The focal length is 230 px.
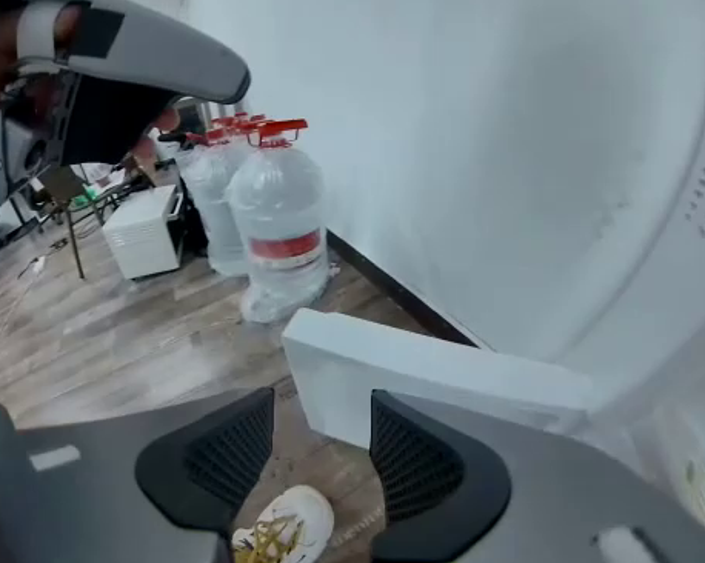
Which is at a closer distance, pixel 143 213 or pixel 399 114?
pixel 399 114

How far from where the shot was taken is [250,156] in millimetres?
485

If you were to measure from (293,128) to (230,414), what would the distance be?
52.8 cm

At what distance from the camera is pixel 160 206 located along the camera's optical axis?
0.704 meters

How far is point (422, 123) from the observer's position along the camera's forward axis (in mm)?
430

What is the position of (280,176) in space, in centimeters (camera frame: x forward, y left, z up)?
(48.4, 15.9, 24.2)

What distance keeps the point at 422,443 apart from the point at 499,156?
45.2 cm

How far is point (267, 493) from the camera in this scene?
0.343 metres

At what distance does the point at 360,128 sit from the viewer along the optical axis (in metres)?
0.566

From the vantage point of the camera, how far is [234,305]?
0.700 m

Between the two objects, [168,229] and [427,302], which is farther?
[168,229]

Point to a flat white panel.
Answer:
[444, 383]

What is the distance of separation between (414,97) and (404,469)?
22.66 inches

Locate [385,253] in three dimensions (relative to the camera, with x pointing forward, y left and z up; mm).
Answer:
(704, -101, 86)

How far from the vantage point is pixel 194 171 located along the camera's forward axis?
1.854 feet

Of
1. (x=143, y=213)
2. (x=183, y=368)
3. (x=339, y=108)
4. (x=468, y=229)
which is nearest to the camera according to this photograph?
(x=468, y=229)

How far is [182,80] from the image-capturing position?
2.33 inches

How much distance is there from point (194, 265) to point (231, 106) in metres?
1.019
